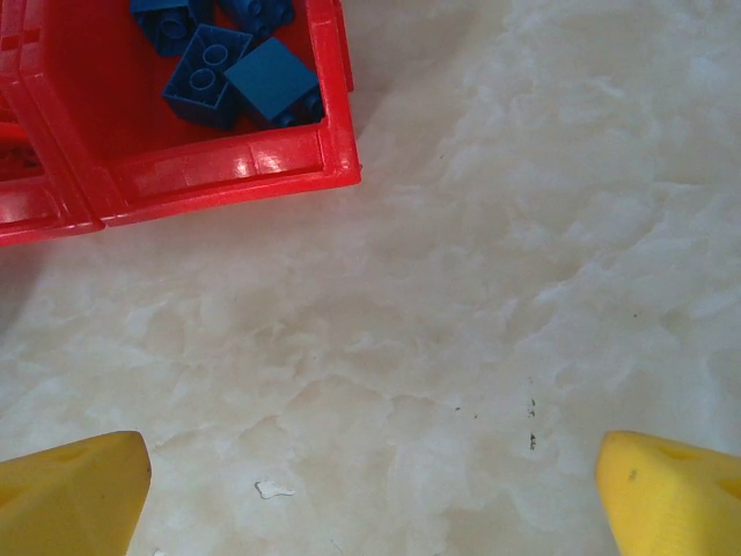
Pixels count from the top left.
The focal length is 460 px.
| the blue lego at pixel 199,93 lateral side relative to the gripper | left |
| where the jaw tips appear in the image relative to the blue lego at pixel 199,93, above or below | below |
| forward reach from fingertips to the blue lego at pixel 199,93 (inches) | 7.1 |
